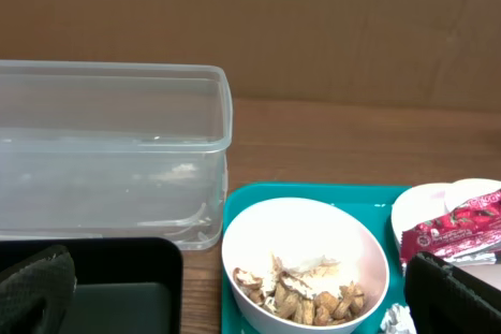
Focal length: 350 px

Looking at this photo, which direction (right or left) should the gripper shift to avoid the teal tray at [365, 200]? left
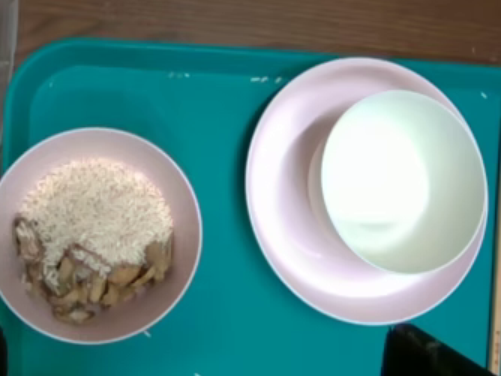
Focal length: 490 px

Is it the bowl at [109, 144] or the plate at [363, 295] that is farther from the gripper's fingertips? plate
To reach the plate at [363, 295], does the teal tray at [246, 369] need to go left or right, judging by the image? right
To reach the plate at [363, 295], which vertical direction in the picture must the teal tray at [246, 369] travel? up
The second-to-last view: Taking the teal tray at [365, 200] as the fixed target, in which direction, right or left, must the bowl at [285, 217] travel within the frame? right
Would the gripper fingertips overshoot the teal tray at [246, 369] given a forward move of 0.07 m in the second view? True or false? false
